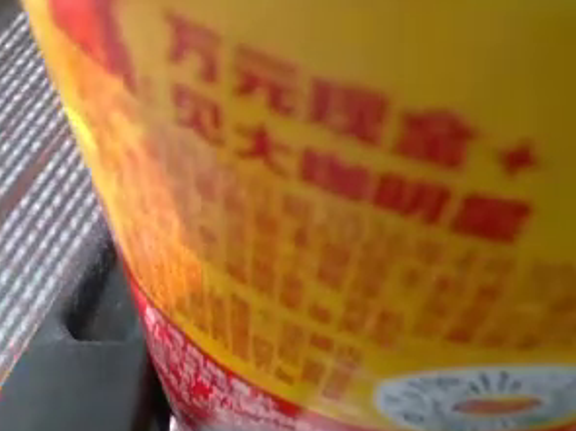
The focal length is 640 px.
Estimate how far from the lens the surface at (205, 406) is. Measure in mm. 73 millimetres
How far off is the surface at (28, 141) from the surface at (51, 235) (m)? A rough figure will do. 0.09 metres
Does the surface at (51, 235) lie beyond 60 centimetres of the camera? no
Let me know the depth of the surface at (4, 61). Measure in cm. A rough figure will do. 54 centimetres
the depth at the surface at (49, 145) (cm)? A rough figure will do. 52 centimetres
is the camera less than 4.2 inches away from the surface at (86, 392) yes
